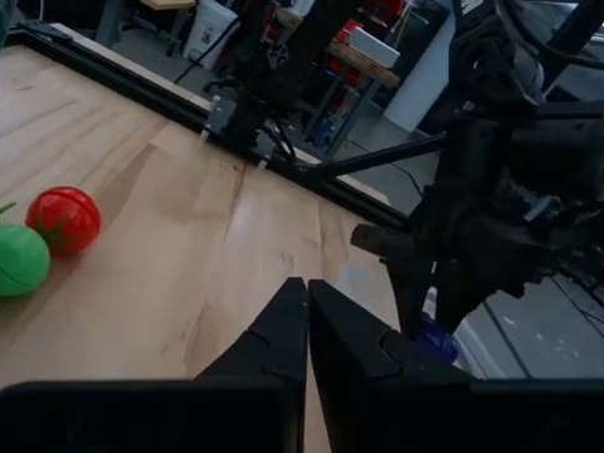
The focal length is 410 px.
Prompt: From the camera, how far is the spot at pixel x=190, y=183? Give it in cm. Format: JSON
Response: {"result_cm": 53.3}

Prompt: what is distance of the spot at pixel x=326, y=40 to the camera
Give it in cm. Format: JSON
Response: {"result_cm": 58.8}

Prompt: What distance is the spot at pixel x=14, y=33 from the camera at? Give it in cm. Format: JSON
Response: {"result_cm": 57.6}

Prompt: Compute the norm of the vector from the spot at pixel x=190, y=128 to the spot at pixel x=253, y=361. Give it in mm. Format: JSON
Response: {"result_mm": 662}

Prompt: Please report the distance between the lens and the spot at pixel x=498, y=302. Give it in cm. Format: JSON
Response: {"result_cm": 346.0}

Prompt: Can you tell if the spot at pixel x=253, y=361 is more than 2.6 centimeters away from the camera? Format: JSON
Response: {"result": true}

